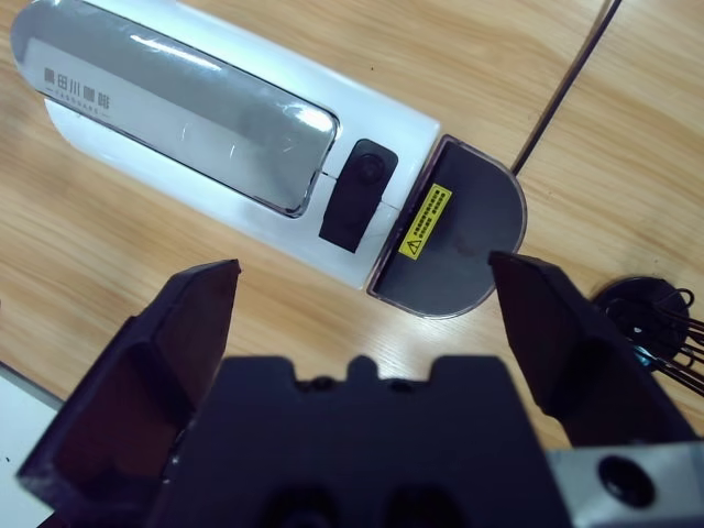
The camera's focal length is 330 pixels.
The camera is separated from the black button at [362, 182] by 14.3 centimeters.
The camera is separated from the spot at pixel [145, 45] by 14.7 centimeters.
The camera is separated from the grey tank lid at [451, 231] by 19.6 centimeters.
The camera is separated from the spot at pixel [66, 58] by 14.7 centimeters.
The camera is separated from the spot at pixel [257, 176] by 15.2 centimeters.
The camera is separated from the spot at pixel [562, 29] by 31.3 centimeters.
